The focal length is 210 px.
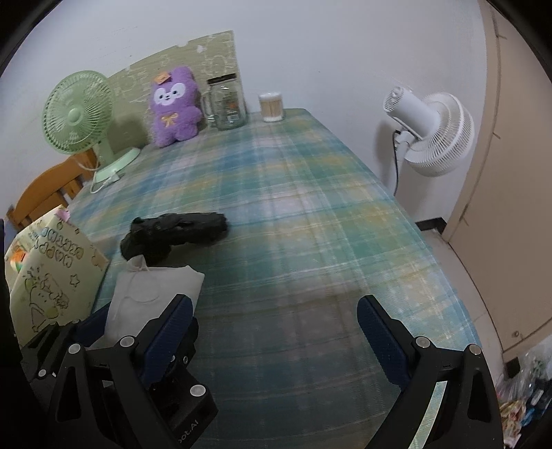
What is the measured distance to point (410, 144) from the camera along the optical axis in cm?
49.3

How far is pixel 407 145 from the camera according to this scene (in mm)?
498

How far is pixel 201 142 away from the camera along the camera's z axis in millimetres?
430

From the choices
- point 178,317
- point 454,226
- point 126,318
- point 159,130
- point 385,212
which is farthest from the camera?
point 454,226

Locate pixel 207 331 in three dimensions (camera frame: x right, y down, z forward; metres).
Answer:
(-0.050, 0.070, 0.143)

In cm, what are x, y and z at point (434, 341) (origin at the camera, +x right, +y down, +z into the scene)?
(11.7, 7.6, 10.8)

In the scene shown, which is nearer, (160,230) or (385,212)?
(160,230)

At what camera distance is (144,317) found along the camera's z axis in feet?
0.387

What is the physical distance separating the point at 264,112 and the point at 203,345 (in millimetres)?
505

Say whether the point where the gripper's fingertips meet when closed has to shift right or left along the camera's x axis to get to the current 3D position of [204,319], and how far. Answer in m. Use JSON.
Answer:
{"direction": "left", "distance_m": 0.055}

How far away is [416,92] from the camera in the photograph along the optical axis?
49.8cm

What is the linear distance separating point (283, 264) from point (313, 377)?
0.094 meters

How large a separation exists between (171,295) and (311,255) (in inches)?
4.60

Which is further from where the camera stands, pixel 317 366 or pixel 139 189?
pixel 139 189

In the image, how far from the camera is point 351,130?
617 millimetres

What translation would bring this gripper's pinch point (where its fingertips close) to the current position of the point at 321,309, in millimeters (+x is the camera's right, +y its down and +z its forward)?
(33, 15, 17)

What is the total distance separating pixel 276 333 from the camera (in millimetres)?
138

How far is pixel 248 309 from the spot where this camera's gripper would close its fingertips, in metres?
0.036

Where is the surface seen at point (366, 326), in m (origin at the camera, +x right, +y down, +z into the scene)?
(0.047, 0.045, 0.095)

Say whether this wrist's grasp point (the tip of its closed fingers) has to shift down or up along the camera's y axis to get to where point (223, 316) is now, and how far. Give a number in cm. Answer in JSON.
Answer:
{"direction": "down", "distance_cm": 2.3}

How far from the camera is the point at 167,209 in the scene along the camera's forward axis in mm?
261

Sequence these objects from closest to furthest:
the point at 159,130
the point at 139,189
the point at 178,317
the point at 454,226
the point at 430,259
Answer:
the point at 178,317
the point at 430,259
the point at 139,189
the point at 159,130
the point at 454,226

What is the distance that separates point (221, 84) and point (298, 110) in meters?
0.235

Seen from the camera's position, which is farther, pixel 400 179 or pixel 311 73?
pixel 400 179

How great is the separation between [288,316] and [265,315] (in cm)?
1.7

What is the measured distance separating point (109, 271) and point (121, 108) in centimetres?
58.1

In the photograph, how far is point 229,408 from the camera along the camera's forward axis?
102 mm
